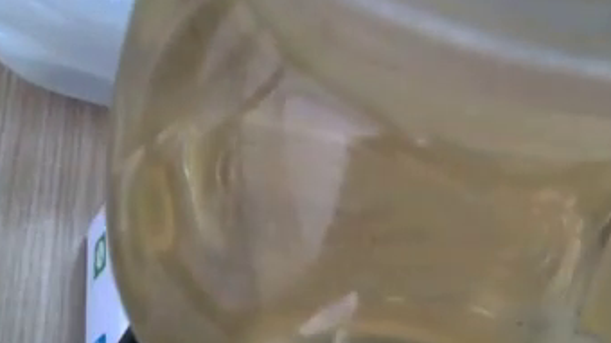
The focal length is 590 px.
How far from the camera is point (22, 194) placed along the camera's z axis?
0.283 meters

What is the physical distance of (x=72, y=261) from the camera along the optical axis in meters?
0.275

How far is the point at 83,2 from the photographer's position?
24.4 cm

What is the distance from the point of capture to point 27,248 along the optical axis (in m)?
0.269

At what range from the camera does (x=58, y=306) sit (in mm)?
260

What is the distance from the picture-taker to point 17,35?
0.901 ft

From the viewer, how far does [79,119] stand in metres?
0.319

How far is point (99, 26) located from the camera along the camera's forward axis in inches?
9.87

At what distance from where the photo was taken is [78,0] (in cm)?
24.3

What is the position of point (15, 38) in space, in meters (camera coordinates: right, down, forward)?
(-0.129, -0.059, 0.278)
